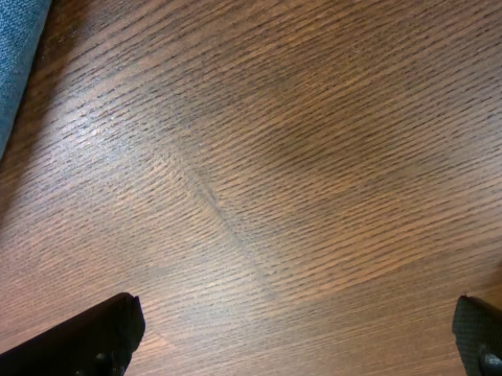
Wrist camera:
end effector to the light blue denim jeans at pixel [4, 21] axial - 35 mm.
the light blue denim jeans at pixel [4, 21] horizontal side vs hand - Left.
